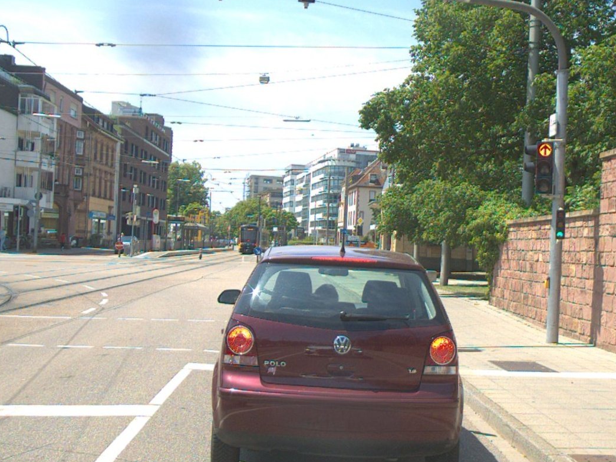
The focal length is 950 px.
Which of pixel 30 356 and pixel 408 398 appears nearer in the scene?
pixel 408 398

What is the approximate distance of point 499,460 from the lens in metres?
6.94

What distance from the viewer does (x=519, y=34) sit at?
27918 mm

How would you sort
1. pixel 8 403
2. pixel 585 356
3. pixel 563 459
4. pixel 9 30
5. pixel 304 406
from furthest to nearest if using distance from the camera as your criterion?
pixel 9 30 → pixel 585 356 → pixel 8 403 → pixel 563 459 → pixel 304 406

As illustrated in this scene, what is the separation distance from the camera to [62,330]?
15209mm

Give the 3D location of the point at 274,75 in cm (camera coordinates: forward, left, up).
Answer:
(4302, 149, 667)

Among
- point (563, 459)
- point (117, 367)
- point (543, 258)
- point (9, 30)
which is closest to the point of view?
point (563, 459)

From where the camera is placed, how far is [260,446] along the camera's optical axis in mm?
5804

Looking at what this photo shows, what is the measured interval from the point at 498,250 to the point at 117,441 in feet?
56.4

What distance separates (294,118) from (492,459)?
52.6 m

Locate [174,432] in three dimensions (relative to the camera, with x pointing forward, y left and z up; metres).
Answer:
(7.36, 1.03, -1.49)

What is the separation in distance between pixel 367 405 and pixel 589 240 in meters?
11.2

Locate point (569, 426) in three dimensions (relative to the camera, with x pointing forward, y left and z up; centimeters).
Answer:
(760, -211, -151)

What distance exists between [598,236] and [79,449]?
35.5 feet

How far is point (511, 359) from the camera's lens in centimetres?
1281

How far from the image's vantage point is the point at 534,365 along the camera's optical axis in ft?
39.3

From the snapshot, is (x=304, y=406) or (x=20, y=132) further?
(x=20, y=132)

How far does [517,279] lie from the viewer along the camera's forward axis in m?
21.1

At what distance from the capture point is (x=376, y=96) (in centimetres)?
2919

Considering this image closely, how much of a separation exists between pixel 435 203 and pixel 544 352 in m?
28.3

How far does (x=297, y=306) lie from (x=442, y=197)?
1364 inches

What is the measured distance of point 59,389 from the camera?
9368mm

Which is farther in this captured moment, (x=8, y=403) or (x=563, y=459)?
(x=8, y=403)
